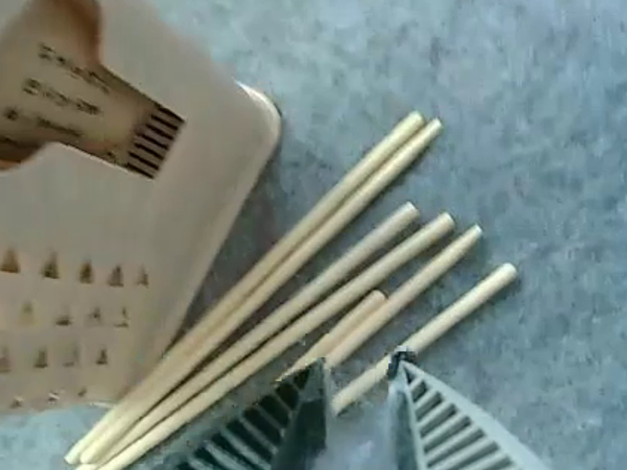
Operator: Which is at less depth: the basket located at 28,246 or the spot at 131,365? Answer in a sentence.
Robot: The basket located at 28,246 sits closer.
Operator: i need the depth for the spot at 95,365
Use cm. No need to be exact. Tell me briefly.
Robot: Somewhere near 24 cm.
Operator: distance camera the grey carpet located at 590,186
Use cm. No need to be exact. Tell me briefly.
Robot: About 23 cm.
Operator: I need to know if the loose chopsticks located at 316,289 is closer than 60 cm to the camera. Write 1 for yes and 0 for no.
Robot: 1
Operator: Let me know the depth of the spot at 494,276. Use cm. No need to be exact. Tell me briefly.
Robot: About 23 cm from the camera.
